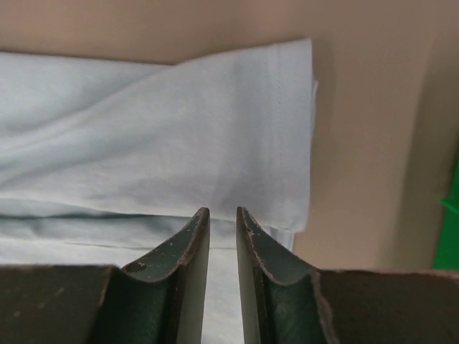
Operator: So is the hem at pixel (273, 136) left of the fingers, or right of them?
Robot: right
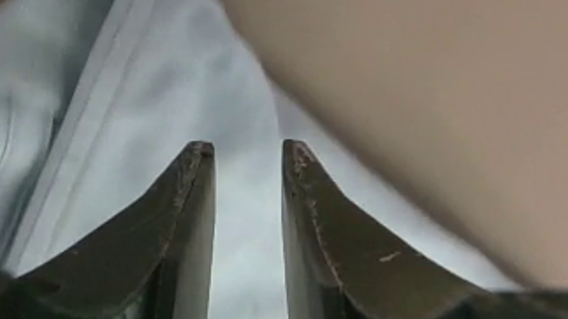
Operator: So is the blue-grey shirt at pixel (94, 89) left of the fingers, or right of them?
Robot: left
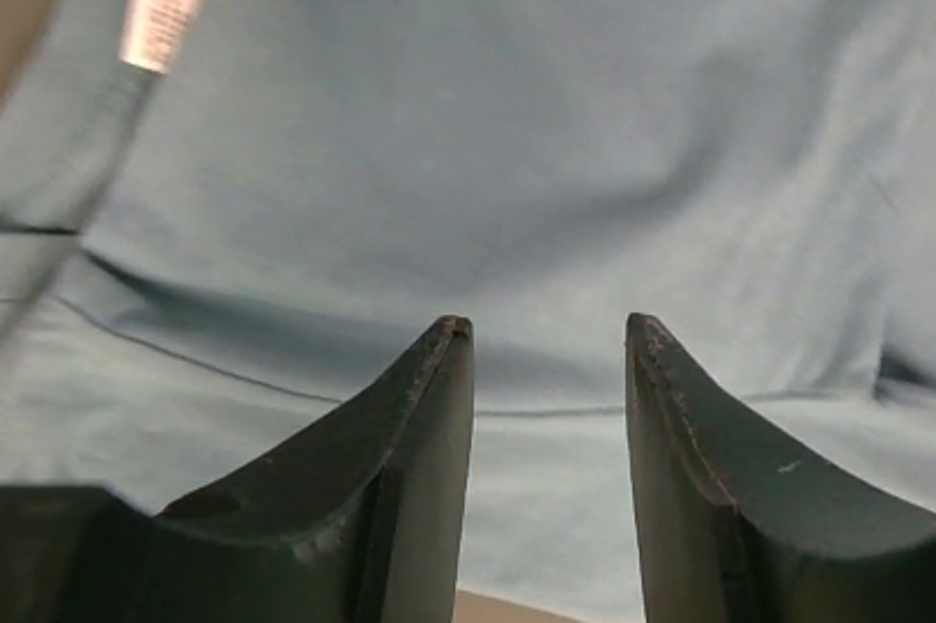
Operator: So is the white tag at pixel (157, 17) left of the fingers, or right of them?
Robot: left
